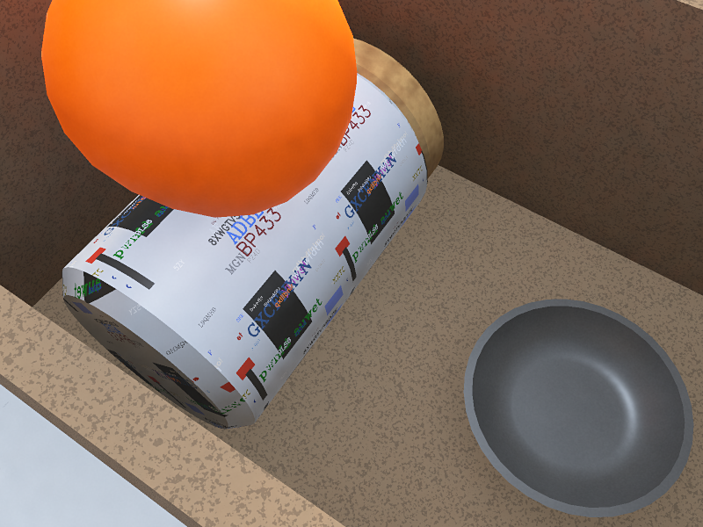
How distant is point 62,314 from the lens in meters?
0.271

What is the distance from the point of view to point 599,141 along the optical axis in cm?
24.7

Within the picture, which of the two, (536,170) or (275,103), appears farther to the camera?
(536,170)

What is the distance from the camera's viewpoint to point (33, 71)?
21.7cm

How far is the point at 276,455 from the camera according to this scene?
0.241m

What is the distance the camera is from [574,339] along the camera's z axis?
258mm

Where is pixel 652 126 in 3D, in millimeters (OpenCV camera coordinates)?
(103, -47, 229)

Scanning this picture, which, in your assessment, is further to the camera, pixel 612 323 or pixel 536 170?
pixel 536 170

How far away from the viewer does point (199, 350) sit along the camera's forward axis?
187 mm

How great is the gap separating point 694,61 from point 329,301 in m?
0.135

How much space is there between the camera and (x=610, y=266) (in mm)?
283

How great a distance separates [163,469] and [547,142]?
0.647 ft

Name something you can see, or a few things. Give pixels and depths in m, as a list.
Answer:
- jar [261, 270]: 0.199 m

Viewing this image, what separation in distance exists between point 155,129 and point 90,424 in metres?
0.062

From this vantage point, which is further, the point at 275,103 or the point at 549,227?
the point at 549,227

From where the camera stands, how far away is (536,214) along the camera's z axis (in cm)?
29.6

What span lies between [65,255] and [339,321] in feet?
0.381

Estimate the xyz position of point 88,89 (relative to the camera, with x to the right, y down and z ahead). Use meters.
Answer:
(-0.057, -0.038, 0.143)
